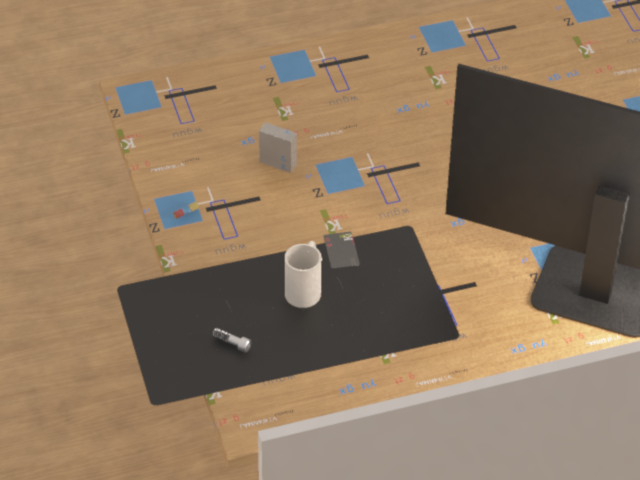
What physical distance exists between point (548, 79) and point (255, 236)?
2.404 feet

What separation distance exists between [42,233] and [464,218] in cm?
152.1

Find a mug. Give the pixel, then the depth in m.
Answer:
(303, 275), 3.667 m

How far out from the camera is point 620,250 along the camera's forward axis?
12.009 ft

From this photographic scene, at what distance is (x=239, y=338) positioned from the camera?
365.7 cm

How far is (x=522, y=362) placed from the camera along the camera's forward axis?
3.65 metres

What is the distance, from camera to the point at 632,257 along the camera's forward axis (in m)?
3.66

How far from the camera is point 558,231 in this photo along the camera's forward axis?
12.089ft

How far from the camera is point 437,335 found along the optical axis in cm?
369.1

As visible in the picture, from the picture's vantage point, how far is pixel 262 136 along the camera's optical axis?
392.6cm

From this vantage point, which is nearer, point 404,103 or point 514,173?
point 514,173

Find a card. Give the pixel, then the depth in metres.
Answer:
(341,250), 3.828 metres

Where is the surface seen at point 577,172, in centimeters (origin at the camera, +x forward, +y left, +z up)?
(356.2, -45.0, 11.8)

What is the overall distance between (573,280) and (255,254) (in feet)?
1.95

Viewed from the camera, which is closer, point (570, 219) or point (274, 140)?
point (570, 219)

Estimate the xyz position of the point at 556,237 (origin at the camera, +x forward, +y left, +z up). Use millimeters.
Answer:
(3698, -429, 5)

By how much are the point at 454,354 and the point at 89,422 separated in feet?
3.92

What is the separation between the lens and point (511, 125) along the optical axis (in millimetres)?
3541

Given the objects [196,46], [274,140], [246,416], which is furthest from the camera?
[196,46]
